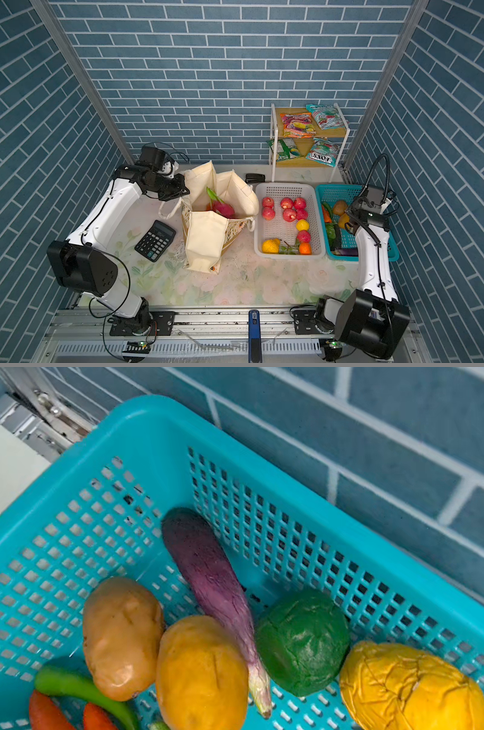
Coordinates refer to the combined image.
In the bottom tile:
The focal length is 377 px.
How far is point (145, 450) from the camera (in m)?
0.28
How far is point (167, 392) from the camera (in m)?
0.27
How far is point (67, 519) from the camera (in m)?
0.27
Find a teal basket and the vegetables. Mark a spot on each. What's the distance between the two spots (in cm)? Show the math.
Teal basket: pixel (45, 519), depth ≈ 25.2 cm
Vegetables: pixel (203, 683), depth ≈ 24.1 cm
Gap across the image ≈ 14.7 cm
Depth gap = 25.2 - 24.1 = 1.1 cm
Distance = √(gap across the image² + depth gap²) = √(14.7² + 1.1²) = 14.7 cm
